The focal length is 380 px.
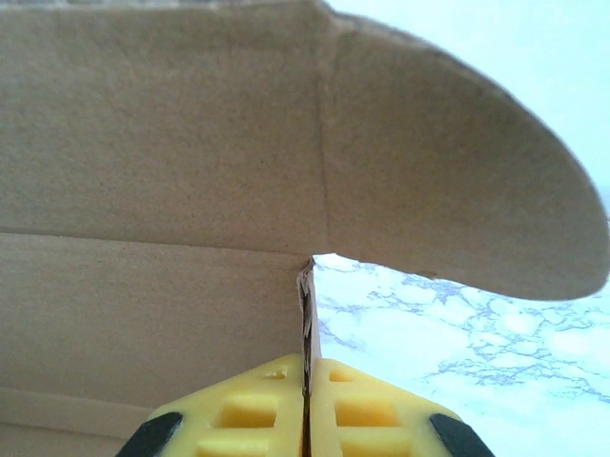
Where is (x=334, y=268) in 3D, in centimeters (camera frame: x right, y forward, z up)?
(3.0, 38.8, -3.8)

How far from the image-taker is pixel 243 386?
74 mm

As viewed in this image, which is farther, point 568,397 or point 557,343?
point 557,343

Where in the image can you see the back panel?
[162, 124]

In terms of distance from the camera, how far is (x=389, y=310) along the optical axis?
1.142 feet

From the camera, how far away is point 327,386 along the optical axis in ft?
0.240

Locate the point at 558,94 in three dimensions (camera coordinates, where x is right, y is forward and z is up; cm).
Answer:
(28.8, 42.2, 15.6)

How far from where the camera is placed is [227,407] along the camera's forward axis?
2.72 inches

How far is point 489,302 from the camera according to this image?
1.182ft

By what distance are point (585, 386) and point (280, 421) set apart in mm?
341

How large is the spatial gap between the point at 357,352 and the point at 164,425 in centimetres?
27.1

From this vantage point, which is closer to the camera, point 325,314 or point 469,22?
point 325,314

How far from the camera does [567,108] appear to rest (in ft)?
1.406

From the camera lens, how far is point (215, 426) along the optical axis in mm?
62

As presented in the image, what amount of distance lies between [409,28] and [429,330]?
32.6 centimetres

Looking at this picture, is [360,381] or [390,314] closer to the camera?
[360,381]

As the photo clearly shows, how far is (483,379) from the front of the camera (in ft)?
0.980

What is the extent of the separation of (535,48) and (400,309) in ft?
1.039
